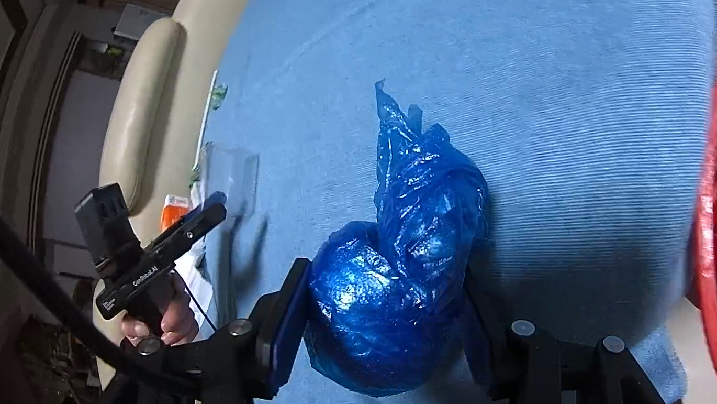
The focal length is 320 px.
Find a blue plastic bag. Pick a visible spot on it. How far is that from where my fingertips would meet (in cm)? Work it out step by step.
Where the fingertips would meet: pixel (379, 269), depth: about 12.9 cm
Blue plastic bag: pixel (384, 280), depth: about 9.8 cm
Forward = object depth - fingertip depth = 9.8 - 12.9 = -3.1 cm
Right of the fingertips: about 0.2 cm
Down from the fingertips: about -0.5 cm
Straight-line distance = sqrt(forward^2 + right^2 + down^2) = sqrt((-3.1)^2 + 0.2^2 + (-0.5)^2) = 3.1 cm
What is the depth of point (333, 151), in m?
0.227
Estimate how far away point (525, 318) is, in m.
0.110
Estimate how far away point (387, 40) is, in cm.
20.7
